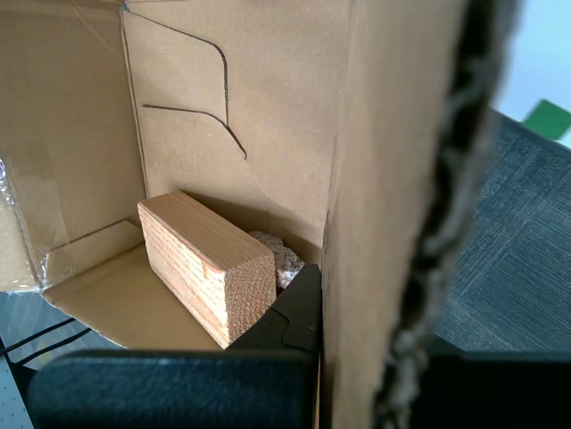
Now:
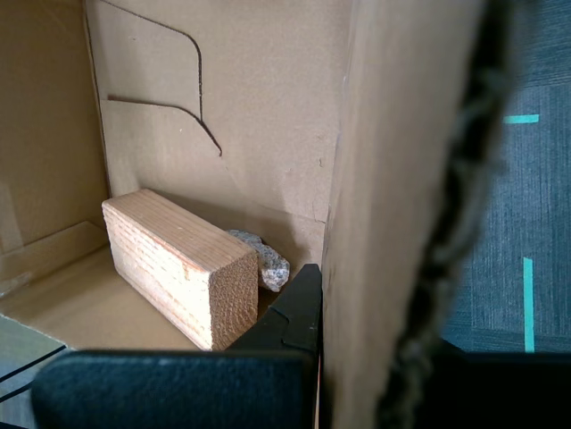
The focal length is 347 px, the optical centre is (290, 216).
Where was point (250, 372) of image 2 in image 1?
on the gripper
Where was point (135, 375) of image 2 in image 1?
on the gripper
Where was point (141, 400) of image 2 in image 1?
on the gripper
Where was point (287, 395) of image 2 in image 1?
on the gripper
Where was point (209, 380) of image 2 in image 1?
on the gripper
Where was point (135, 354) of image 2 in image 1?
on the gripper
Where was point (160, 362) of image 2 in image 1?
on the gripper
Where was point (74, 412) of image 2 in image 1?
on the gripper
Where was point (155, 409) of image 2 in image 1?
on the gripper
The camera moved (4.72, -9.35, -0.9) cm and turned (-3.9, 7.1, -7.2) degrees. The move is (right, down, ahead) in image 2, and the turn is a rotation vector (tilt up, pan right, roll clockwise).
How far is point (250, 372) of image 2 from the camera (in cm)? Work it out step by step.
Match in image 1: it moves with the camera, so can't triangulate
Estimated depth ≈ 3.3 cm
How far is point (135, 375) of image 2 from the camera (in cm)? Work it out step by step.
Match in image 1: it moves with the camera, so can't triangulate
Estimated depth ≈ 3.3 cm
